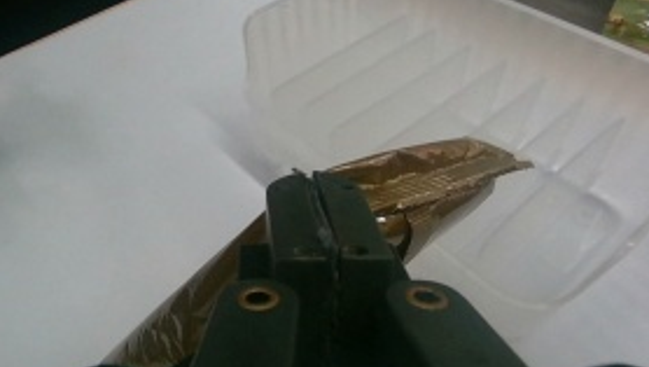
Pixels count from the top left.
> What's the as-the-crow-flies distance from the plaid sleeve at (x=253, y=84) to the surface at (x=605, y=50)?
Plaid sleeve not found
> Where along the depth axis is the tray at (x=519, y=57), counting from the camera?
32.4 centimeters
